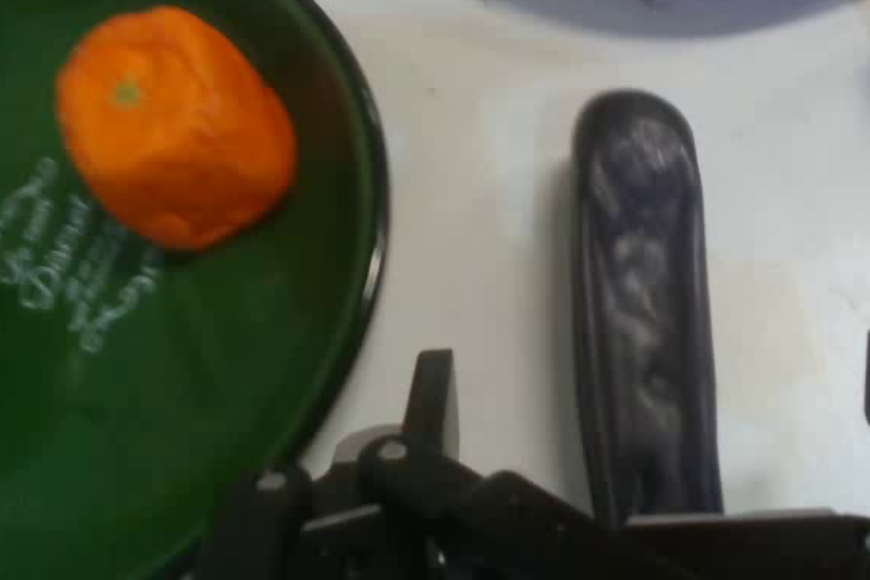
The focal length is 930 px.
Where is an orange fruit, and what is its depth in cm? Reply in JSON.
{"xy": [179, 134], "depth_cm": 25.4}
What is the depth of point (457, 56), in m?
0.310
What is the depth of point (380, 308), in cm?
27.9
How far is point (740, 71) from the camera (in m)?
0.297
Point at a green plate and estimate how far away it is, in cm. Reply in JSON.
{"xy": [154, 376], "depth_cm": 27.8}
